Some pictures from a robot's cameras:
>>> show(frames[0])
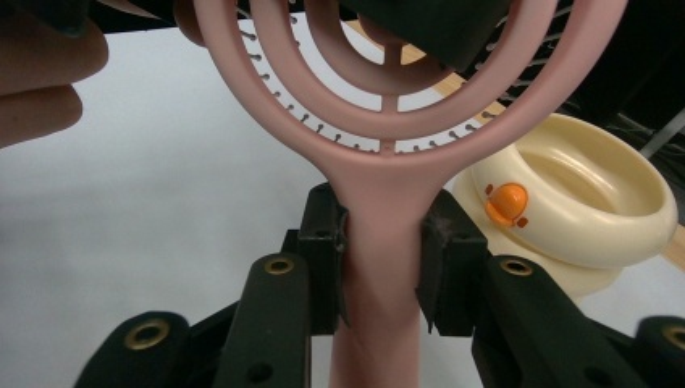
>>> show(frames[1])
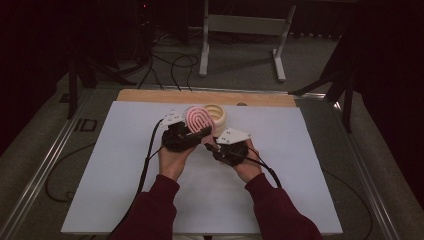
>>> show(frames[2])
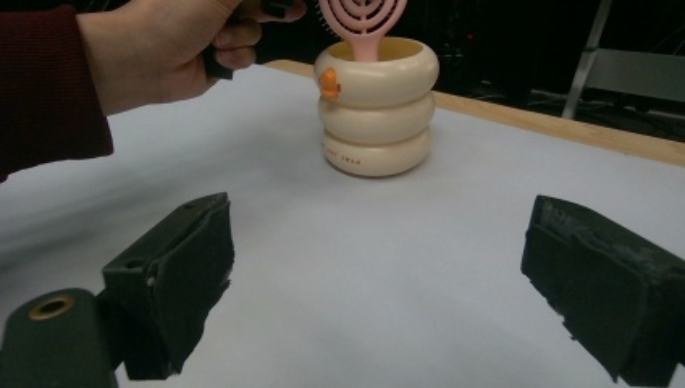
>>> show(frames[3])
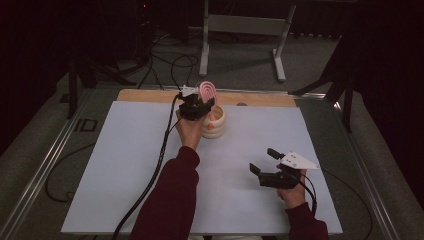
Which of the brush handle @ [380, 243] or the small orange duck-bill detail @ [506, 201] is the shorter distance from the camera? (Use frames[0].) The brush handle
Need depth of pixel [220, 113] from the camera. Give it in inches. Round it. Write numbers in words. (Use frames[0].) Twelve inches
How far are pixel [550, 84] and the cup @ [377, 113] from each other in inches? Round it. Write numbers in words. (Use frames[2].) Seventy-four inches
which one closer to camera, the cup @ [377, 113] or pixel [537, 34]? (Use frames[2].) The cup @ [377, 113]
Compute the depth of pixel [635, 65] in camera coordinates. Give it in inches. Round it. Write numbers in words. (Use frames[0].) Fifty-one inches
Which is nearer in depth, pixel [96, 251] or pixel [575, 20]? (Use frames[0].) Pixel [575, 20]
